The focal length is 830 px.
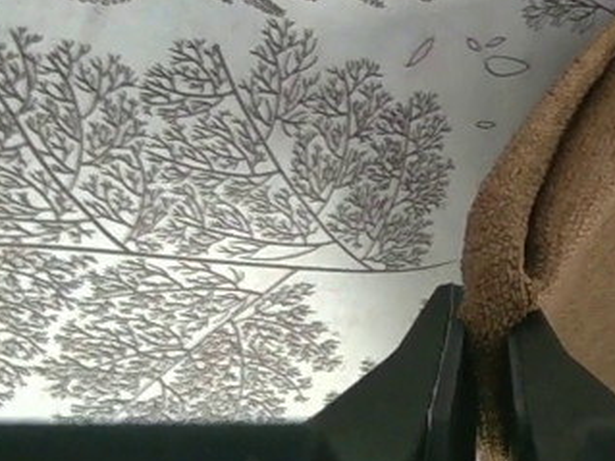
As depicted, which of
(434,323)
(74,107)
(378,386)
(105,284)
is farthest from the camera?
(105,284)

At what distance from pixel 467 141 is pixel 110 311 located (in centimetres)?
8.0

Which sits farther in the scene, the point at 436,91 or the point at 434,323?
the point at 436,91

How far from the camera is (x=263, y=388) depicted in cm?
20.1

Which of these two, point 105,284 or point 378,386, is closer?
point 378,386

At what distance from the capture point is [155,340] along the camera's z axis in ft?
0.599

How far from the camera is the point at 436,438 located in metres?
0.080

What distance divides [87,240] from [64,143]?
0.021m

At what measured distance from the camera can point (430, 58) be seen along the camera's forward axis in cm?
16.3

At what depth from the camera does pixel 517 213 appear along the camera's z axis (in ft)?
0.483

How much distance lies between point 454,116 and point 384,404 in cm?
9.6

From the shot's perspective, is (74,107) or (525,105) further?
(525,105)

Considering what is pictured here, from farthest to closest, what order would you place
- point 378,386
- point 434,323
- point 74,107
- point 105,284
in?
1. point 105,284
2. point 74,107
3. point 434,323
4. point 378,386

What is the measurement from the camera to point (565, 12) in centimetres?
16.6

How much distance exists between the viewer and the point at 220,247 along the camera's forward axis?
174 mm

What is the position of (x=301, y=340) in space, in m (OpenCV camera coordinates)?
(0.000, 0.025, 0.196)

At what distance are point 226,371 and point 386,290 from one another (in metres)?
0.039

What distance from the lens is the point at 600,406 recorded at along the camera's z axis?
0.086 meters

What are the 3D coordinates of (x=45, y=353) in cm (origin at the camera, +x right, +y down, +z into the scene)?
(-4.9, 2.3, 17.6)

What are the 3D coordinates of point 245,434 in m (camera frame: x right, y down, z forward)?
(-0.002, 0.008, 0.036)

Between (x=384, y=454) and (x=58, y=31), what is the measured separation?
0.094m

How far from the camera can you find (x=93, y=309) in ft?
0.569
